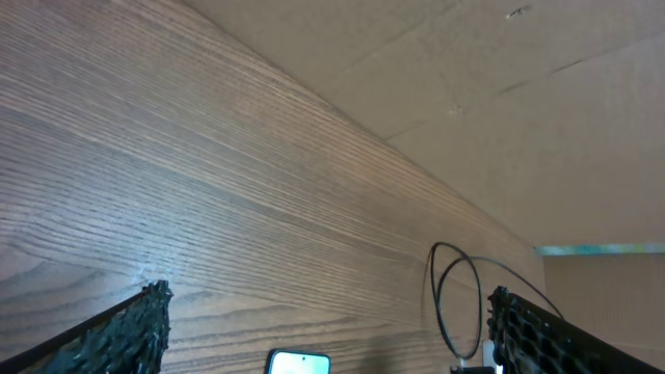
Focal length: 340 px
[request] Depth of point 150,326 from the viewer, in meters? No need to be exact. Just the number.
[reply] 0.09
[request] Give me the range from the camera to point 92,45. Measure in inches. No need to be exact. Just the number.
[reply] 10
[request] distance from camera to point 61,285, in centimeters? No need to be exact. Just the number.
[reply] 23
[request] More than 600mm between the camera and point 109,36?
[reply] No
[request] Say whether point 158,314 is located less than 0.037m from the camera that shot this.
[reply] No
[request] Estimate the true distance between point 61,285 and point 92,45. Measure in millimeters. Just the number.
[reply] 184
